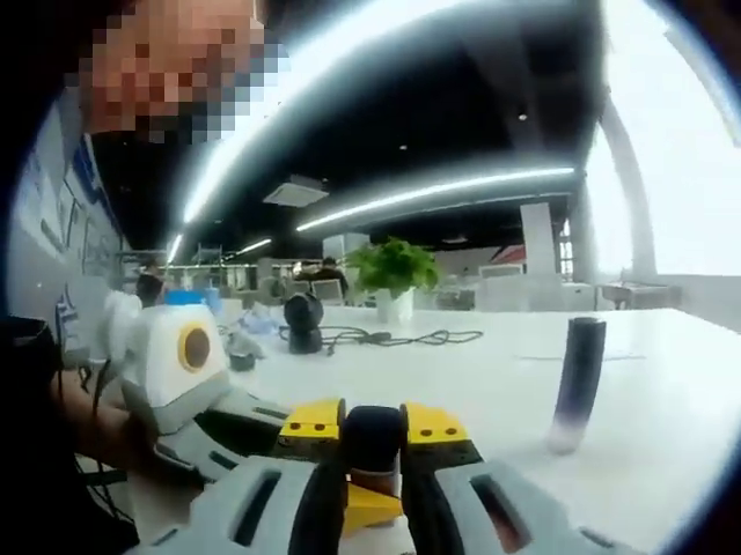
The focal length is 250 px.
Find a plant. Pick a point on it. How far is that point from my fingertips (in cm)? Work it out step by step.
Where the fingertips would meet: pixel (403, 385), depth ≈ 12.8 cm
Plant: pixel (397, 266), depth ≈ 86.6 cm
Forward = object depth − fingertip depth = 86.6 − 12.8 = 73.8 cm
Right of the fingertips ≈ 4.1 cm
Down from the fingertips ≈ -11.9 cm
Total distance = √(forward² + right² + down²) = √(73.8² + 4.1² + (-11.9)²) = 74.9 cm
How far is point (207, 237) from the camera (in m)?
4.746
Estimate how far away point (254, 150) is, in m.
2.684
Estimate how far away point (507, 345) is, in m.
0.525
